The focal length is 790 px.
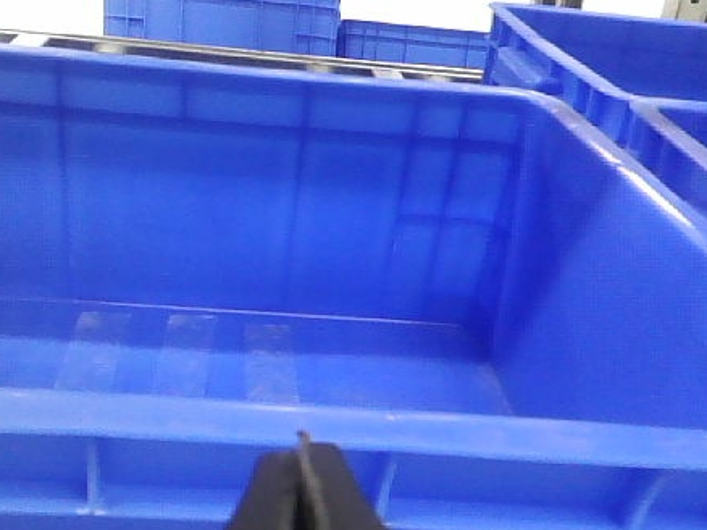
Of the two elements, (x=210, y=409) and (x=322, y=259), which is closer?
(x=210, y=409)

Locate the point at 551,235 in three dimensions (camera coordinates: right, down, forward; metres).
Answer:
(0.105, -0.016, 0.438)

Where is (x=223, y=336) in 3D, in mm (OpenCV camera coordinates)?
(-82, 45, 493)

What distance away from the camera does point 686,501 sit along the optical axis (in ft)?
0.67

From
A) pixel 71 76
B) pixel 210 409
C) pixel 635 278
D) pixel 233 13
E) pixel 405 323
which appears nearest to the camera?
pixel 210 409

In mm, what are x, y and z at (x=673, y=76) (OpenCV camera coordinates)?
(317, -187, 837)

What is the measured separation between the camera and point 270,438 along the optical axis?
0.571 ft

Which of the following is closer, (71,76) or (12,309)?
(71,76)

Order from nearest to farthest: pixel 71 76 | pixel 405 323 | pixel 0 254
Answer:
pixel 71 76, pixel 0 254, pixel 405 323

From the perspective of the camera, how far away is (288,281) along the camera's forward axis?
512mm

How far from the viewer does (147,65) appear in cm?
43.9

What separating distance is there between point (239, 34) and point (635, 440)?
1383 millimetres

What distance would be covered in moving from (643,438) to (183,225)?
34.4 centimetres

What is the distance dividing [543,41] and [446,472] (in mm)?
523

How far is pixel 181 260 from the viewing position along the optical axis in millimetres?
495

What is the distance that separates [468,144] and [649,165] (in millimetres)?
99

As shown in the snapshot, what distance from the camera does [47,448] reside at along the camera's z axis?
0.17 m

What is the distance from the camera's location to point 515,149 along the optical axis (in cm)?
48.4

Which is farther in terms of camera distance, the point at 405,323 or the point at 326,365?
the point at 405,323

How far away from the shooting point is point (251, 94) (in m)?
0.45

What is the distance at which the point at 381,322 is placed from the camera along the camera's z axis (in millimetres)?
533

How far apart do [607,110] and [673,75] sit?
1.197 feet

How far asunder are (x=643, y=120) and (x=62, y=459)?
0.39 meters
